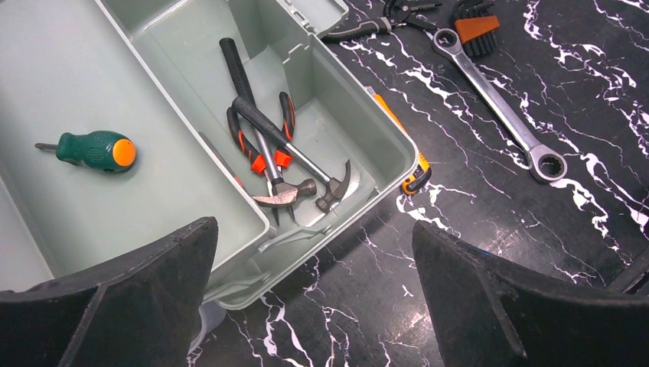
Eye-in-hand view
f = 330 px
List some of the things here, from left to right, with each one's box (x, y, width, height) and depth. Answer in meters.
gray plastic toolbox: [0, 0, 416, 309], 0.307 m
green screwdriver: [34, 131, 102, 42], 0.258 m
claw hammer: [220, 38, 90, 187], 0.412 m
black and orange pliers: [227, 92, 68, 84], 0.386 m
claw hammer: [232, 96, 119, 117], 0.376 m
yellow utility knife: [366, 86, 66, 109], 0.373 m
silver ring wrench: [432, 28, 135, 155], 0.382 m

